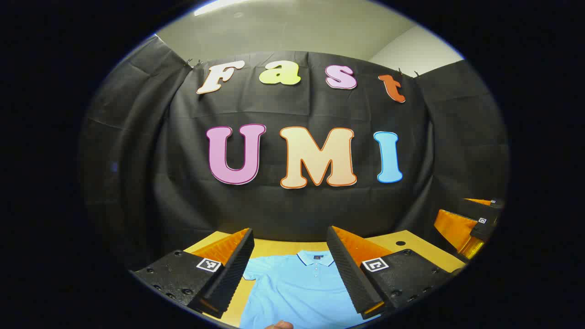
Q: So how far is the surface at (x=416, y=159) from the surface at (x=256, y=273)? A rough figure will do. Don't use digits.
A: ninety-one centimetres
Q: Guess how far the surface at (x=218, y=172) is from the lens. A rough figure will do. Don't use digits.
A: sixty-two centimetres
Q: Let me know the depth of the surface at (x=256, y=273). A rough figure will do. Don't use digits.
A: thirty-five centimetres
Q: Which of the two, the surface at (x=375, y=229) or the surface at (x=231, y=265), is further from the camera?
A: the surface at (x=375, y=229)
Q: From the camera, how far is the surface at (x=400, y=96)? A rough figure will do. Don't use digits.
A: sixty-two centimetres
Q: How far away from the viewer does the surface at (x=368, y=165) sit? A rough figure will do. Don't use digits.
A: sixty-one centimetres
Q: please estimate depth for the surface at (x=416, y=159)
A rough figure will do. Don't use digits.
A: fifty-five centimetres
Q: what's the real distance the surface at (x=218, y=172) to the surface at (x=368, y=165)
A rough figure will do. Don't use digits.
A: sixty-nine centimetres
